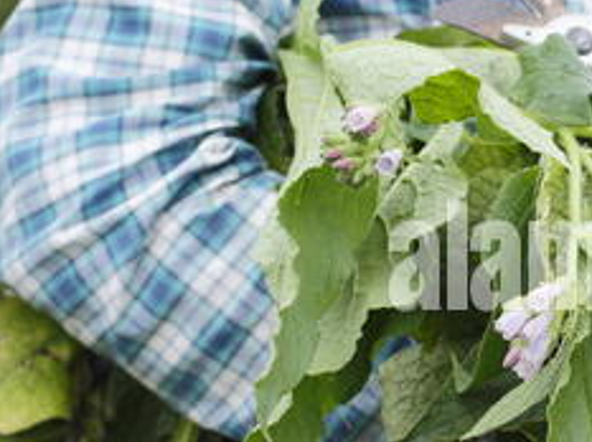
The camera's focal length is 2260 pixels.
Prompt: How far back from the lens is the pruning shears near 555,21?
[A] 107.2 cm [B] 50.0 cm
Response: A

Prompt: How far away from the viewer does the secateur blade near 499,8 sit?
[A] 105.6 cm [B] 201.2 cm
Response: A

